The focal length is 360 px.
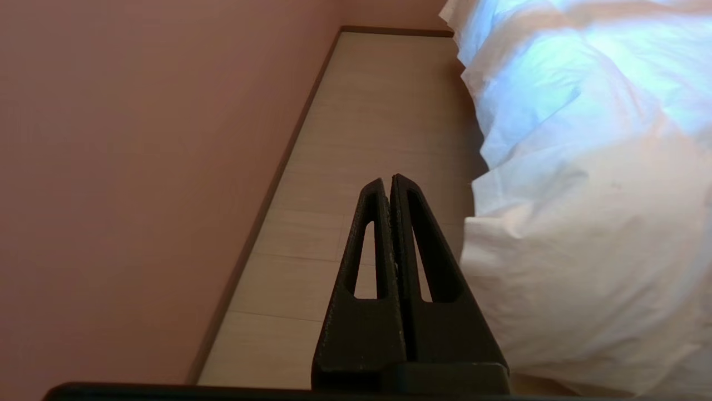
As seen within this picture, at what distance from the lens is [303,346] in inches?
35.66

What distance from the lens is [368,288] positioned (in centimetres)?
99.7

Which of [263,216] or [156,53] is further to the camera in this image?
[263,216]

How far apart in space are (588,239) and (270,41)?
3.485 feet

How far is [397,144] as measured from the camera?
154.8cm

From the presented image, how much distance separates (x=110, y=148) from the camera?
541 mm

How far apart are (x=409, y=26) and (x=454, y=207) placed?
1660 mm

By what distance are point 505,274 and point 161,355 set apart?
659 millimetres

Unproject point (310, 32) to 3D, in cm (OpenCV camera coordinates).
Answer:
(-21.8, -78.3, 163.8)

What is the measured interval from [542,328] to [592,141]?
0.956ft

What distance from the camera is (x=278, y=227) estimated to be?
1.200 metres

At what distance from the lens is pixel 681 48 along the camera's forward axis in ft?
2.515

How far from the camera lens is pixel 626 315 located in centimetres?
50.5

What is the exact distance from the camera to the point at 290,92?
56.15 inches

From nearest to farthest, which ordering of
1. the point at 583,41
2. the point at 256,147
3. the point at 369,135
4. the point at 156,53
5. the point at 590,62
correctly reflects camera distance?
the point at 156,53 < the point at 590,62 < the point at 583,41 < the point at 256,147 < the point at 369,135

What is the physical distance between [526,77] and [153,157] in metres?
0.739

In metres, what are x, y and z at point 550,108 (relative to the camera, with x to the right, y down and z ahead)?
(0.335, -0.169, 0.631)

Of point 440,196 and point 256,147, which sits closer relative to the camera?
point 256,147

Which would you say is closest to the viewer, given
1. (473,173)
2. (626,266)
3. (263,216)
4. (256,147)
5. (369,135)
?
(626,266)

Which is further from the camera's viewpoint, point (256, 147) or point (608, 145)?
point (256, 147)

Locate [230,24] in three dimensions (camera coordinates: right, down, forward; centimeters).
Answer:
(-31.5, -44.0, 88.0)

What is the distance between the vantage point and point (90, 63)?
493 millimetres

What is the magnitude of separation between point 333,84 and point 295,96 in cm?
50.9
